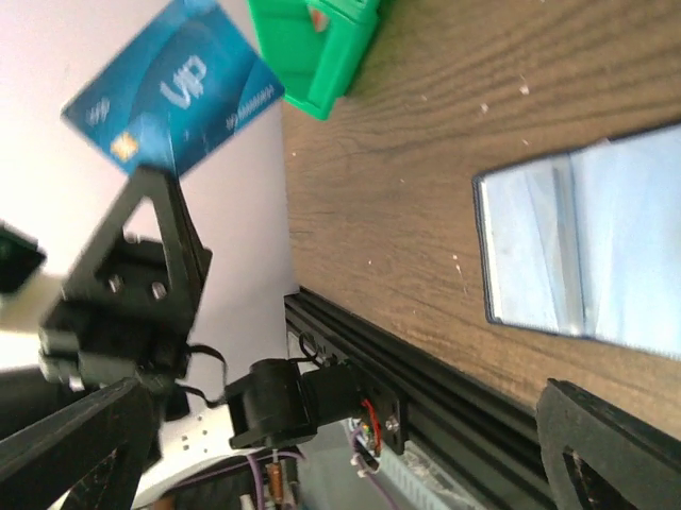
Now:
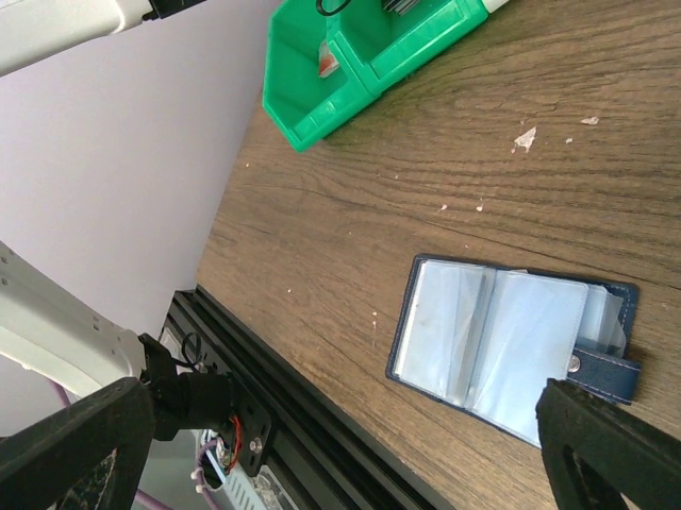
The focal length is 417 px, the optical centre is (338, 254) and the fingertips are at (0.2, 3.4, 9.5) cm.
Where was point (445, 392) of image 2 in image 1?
[556, 323]
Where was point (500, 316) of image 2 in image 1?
[592, 209]
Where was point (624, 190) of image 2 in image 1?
out of view
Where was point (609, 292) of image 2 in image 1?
out of view
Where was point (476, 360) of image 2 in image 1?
[581, 274]
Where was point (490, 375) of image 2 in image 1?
[603, 288]
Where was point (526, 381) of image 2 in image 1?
[653, 282]
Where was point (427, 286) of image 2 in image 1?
[495, 207]
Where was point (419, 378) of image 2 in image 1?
[523, 315]
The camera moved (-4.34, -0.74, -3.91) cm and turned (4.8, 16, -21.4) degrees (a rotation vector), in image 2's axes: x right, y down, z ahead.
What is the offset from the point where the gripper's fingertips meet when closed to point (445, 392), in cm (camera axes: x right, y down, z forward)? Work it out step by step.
In image 1: (556, 323)
Lens distortion: small
With the camera's turn undone = (556, 323) rotated by (-4.8, -16, 21.4) degrees = (387, 401)
Disparity in x = 387 - 445 = -58 px
Pixels from centre = 387 - 338 = 49 px
Depth = (focal length * move right - pixels from centre * move ahead) / disparity = (417 * (-4.34) - 49 * (-3.91)) / (-58) = (-1809.78 - (-191.59)) / (-58) = -1618.19 / (-58) = 27.9 cm
Right of the camera = (x - centre x) * depth / focal length = (445 - 338) * 27.9 / 417 = 7.2 cm
Down from the camera = (y - centre y) * depth / focal length = (392 - 254) * 27.9 / 417 = 9.2 cm
From the fingertips = (right, down, depth) - fingertips = (7.2, 9.2, 27.9) - (0.2, 3.4, 9.5) = (7.0, 5.8, 18.4) cm
Between the fingers? no
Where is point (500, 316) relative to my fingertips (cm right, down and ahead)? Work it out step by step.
In image 1: (592, 209)
Lens distortion: small
With the camera's turn undone = (592, 209) rotated by (-4.8, -16, 21.4) degrees = (448, 312)
Disparity in x = 448 - 500 = -52 px
Pixels from centre = 448 - 338 = 110 px
Depth = (focal length * move right - pixels from centre * move ahead) / disparity = (417 * (-4.34) - 110 * (-3.91)) / (-52) = (-1809.78 - (-430.1)) / (-52) = -1379.68 / (-52) = 26.5 cm
Right of the camera = (x - centre x) * depth / focal length = (500 - 338) * 26.5 / 417 = 10.3 cm
Down from the camera = (y - centre y) * depth / focal length = (316 - 254) * 26.5 / 417 = 3.9 cm
From the fingertips = (right, down, depth) - fingertips = (10.3, 3.9, 26.5) - (0.2, 3.4, 9.5) = (10.1, 0.5, 17.0) cm
Between the fingers? no
